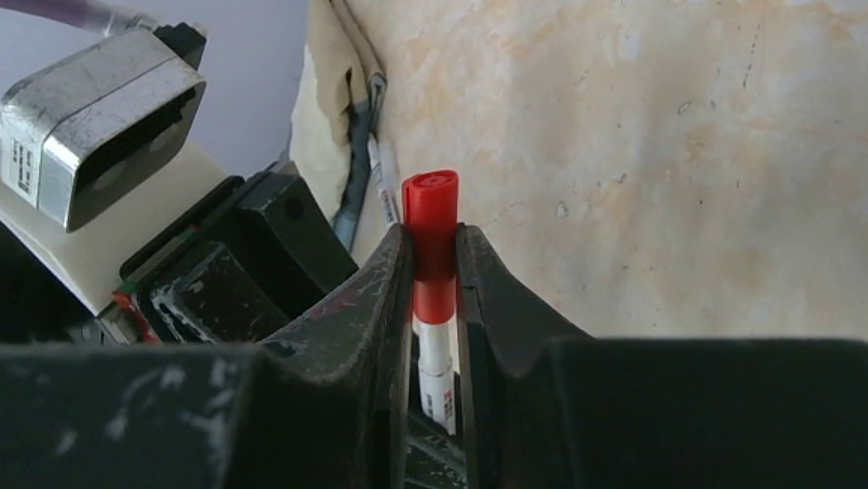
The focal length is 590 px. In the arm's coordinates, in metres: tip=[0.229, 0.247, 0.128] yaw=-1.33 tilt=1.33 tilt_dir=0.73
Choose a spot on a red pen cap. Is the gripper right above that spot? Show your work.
Red pen cap: at (432, 191)
Where the gripper would land: (739, 244)
Gap right in the image ≈ 0.014 m (measured in the arm's xy plane; from this camera angle, the point appears left of the landing spot)
Gap up in the image ≈ 0.010 m
Image right, in the arm's axes = (cos(yaw), sin(yaw)) = (cos(-1.33), sin(-1.33)) = (0.238, -0.971)
Image up, in the arm's axes = (-sin(yaw), cos(yaw)) = (0.971, 0.238)
Move = gap right · image right + gap up · image up = 0.014 · (0.238, -0.971) + 0.010 · (0.971, 0.238) = (0.013, -0.011) m
New position = tip + move = (0.229, 0.247) + (0.013, -0.011) = (0.242, 0.236) m
Length of the move = √(0.013² + (-0.011)²) = 0.017 m
Lined up (within 0.02 m)? 0.017 < 0.02, so yes
